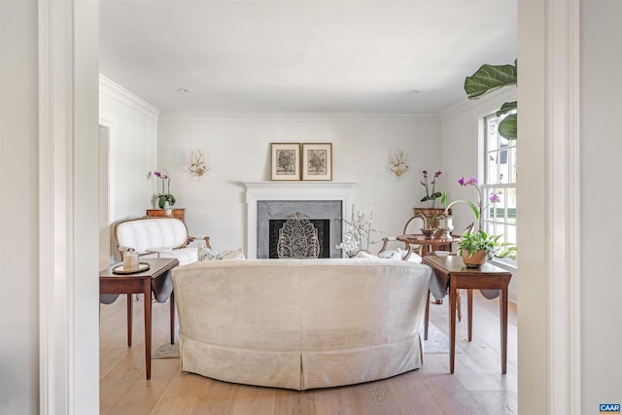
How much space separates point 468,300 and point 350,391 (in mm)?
1330

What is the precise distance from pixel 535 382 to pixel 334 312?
122 centimetres

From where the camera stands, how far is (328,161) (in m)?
6.09

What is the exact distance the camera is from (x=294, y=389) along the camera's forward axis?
2.21 m

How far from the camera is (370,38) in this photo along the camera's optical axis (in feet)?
10.3

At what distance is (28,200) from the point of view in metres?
1.02

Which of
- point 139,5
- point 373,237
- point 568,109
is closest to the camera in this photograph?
point 568,109

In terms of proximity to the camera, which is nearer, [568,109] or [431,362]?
[568,109]

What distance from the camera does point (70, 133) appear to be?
3.41 ft

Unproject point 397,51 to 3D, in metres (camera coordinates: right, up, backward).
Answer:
(0.80, 1.43, -3.44)

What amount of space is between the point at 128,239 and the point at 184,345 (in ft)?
8.22

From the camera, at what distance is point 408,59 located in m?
3.67

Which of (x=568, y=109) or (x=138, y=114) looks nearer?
(x=568, y=109)

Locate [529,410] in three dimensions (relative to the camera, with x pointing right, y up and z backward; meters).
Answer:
(0.65, -0.60, -1.11)

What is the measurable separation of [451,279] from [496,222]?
9.27 feet

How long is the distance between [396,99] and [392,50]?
1.88 m

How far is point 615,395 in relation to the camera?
3.34ft

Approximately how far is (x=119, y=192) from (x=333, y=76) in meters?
3.06

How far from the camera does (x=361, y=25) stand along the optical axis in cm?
291

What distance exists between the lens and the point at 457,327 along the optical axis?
3.39 meters

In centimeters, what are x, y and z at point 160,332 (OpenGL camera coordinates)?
(-129, -108, -323)

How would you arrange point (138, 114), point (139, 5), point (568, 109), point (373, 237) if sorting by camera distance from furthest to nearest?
1. point (373, 237)
2. point (138, 114)
3. point (139, 5)
4. point (568, 109)
